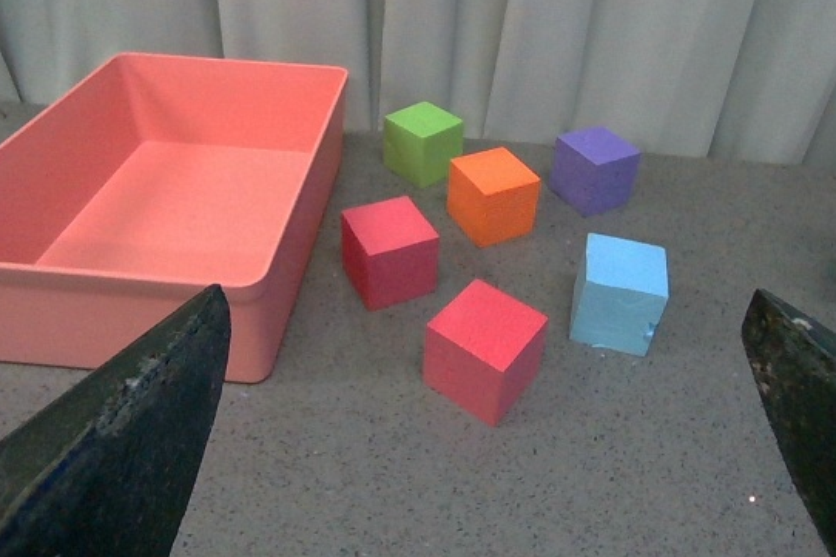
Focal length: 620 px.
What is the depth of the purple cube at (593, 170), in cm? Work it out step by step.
True span: about 8.0 cm
Edges: (553, 164), (634, 178)
Span in the image = sqrt((634 - 553)^2 + (178 - 164)^2) = 82 px
Distance = focal length * true span / span in the image = 620 * 8.0 / 82 = 60.5 cm
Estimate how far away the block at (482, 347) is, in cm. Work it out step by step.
True span: about 8.0 cm
Edges: (450, 398), (514, 298)
Span in the image = sqrt((514 - 450)^2 + (398 - 298)^2) = 119 px
Distance = focal length * true span / span in the image = 620 * 8.0 / 119 = 41.7 cm
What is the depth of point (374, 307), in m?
0.485
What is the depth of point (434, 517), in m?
0.352
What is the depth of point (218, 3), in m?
0.683
